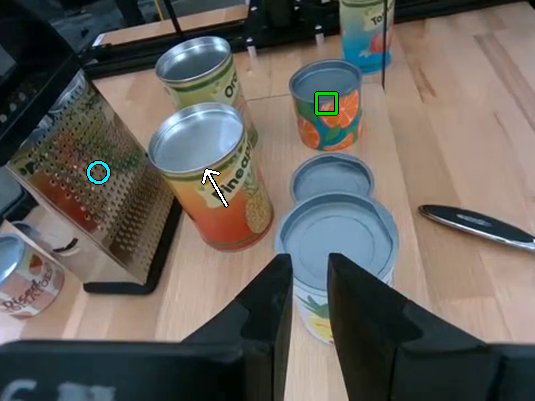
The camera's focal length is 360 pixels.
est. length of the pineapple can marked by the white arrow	11.6cm
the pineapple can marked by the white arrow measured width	6.0cm
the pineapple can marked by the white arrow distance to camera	22.5cm
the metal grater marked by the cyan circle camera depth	29.3cm
